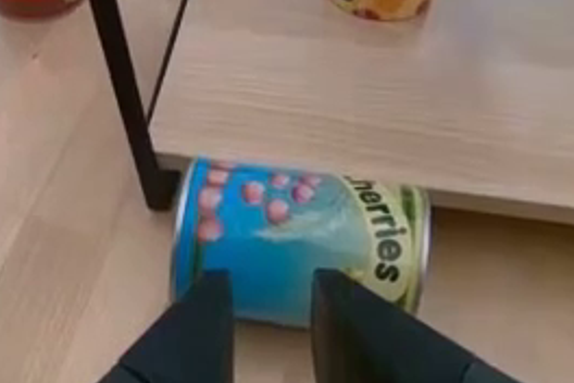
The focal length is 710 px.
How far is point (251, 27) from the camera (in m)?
0.384
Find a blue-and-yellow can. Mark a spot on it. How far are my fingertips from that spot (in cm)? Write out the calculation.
Where the fingertips would meet: at (287, 314), depth ≈ 10.9 cm
Blue-and-yellow can: at (305, 242), depth ≈ 27.7 cm
Forward = object depth - fingertip depth = 27.7 - 10.9 = 16.8 cm
Right of the fingertips ≈ 2.3 cm
Down from the fingertips ≈ 0.1 cm
Total distance = √(forward² + right² + down²) = √(16.8² + 2.3² + 0.1²) = 17.0 cm
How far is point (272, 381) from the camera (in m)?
0.307
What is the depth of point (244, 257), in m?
0.280
